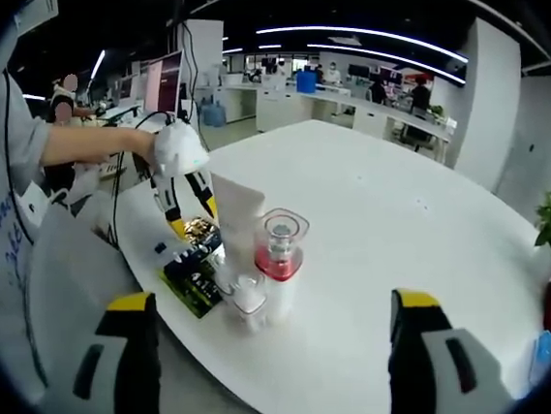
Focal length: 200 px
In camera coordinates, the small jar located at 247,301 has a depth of 17.4 cm.
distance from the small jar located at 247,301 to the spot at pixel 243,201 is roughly 9.3 cm
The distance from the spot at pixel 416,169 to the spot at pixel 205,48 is 446.0 cm.
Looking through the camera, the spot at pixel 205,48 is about 310.6 cm away.
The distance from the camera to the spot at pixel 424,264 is 31.1 cm.
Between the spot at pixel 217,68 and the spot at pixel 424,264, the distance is 431.2 cm.
